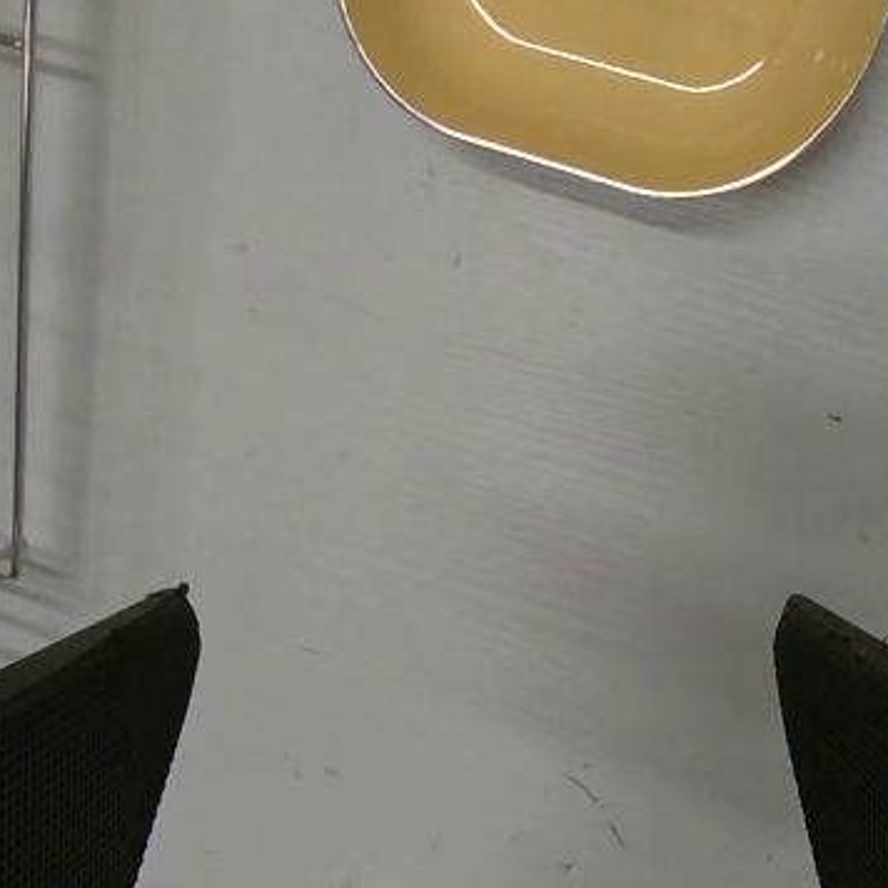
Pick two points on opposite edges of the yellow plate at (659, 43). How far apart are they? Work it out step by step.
Actual span ≈ 13.3 cm
Edge pixels: (357, 44), (876, 44)
Span in pixels = 876 - 357 = 519 px
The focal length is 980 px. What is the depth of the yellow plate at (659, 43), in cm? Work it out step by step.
Depth = focal length · actual span / span in pixels = 980 · 13.3 / 519 = 25.1 cm
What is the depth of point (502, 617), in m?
0.347
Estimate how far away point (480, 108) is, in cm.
27.2
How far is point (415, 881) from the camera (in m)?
0.395
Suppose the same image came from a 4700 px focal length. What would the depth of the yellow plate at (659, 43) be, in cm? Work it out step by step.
Depth = focal length · actual span / span in pixels = 4700 · 13.3 / 519 = 120.4 cm
